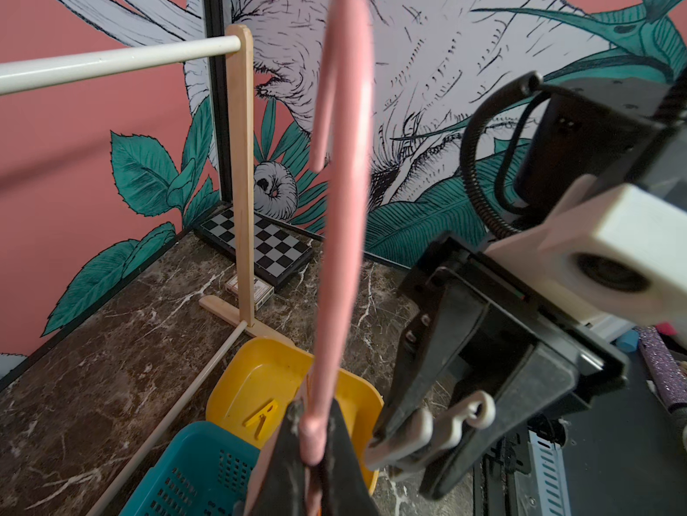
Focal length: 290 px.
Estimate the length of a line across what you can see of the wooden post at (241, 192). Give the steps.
Physical size: about 43.3 cm
Edges: (239, 24), (243, 320)
Size in the image = sqrt((243 - 239)^2 + (320 - 24)^2) = 296 px
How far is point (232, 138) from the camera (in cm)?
35.2
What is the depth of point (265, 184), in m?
0.884
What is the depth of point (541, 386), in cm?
12.7
